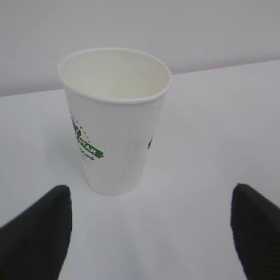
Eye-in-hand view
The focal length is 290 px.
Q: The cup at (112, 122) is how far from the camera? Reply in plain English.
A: The distance between the lens and the cup at (112, 122) is 20.3 centimetres.
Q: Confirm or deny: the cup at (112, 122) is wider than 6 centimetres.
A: Yes
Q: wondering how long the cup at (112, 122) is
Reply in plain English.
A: The longest measurement of the cup at (112, 122) is around 12.1 centimetres.
